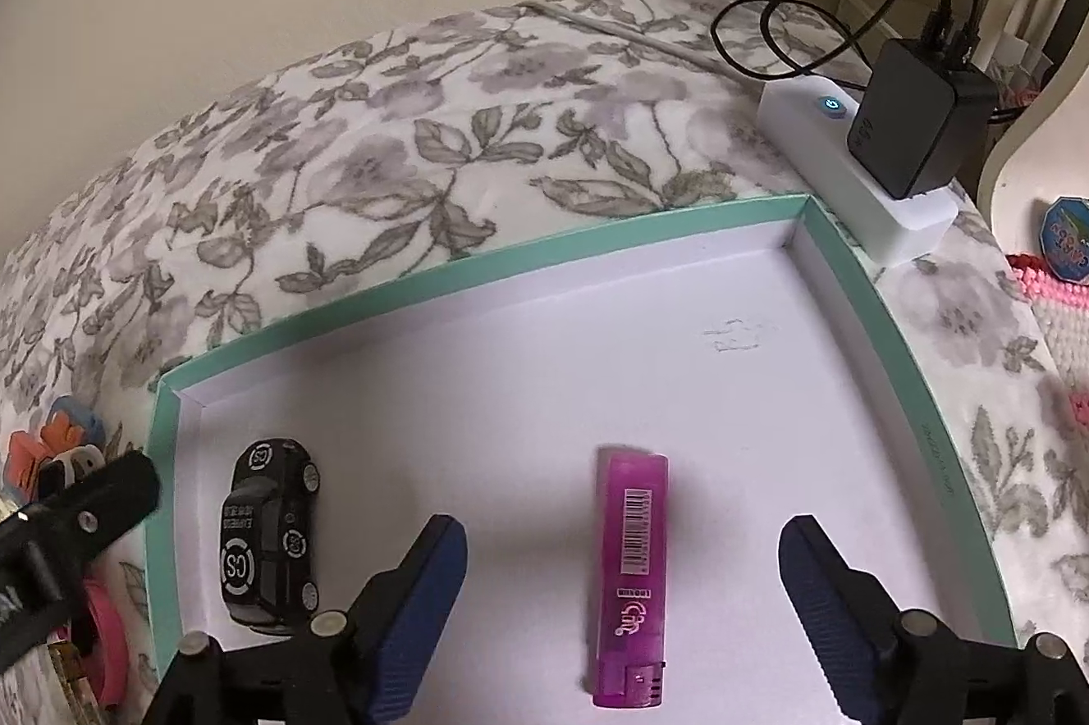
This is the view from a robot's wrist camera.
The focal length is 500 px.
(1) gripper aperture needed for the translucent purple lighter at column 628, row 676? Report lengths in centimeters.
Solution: About 1.9 centimeters, judging by the image.
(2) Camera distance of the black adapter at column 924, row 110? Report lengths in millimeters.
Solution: The depth is 145 millimeters.
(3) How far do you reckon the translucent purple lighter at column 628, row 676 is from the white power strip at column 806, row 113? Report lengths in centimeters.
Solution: Looks like 25.4 centimeters.
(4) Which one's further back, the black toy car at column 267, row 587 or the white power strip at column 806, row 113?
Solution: The white power strip, it's more distant.
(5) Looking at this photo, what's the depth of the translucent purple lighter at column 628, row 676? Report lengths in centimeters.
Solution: Estimated at 13.1 centimeters.
